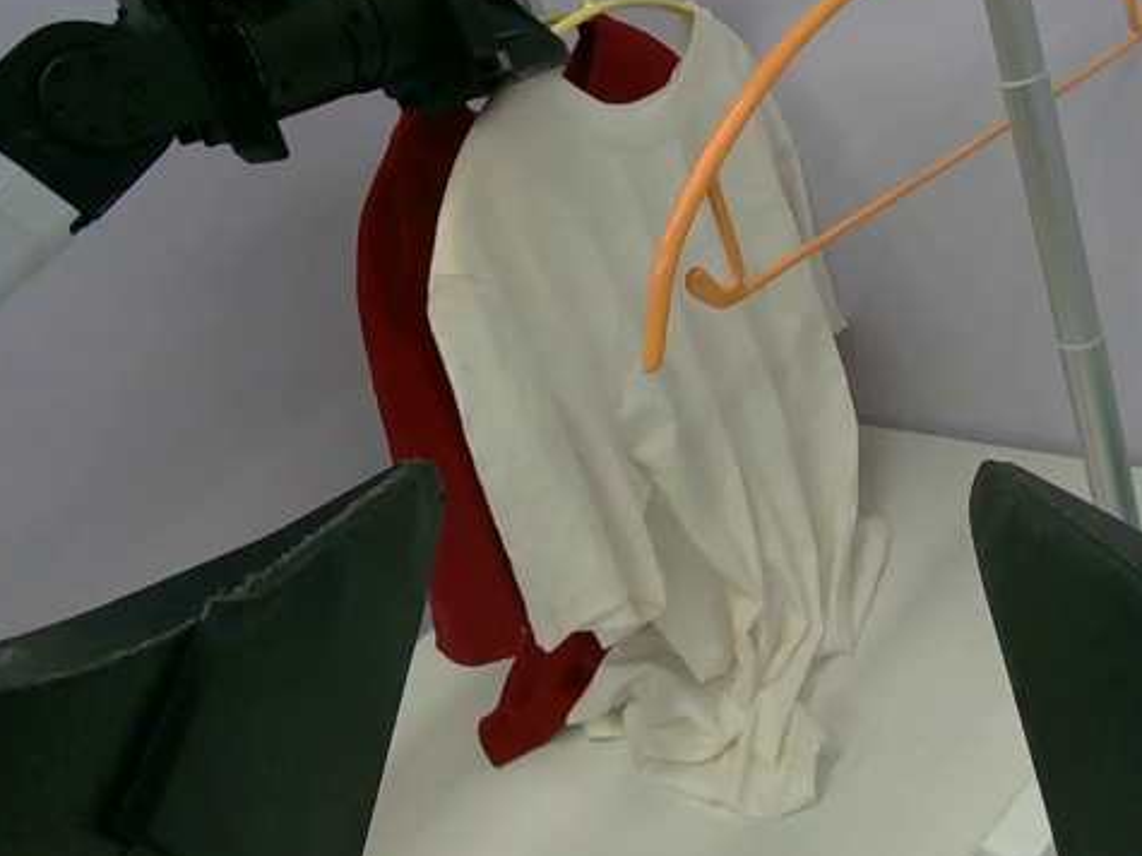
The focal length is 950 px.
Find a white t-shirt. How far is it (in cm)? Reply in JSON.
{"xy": [674, 508], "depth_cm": 62.2}
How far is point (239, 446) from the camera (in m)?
0.772
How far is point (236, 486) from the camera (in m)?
0.773
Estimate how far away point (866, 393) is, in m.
0.936
